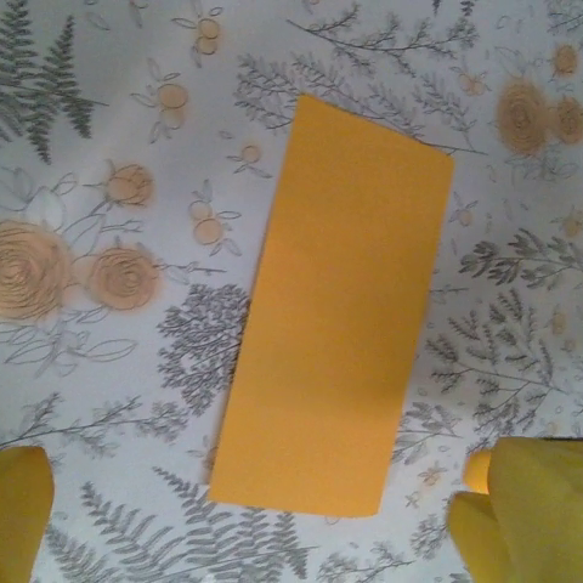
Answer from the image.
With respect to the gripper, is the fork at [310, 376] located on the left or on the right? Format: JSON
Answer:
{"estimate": null}
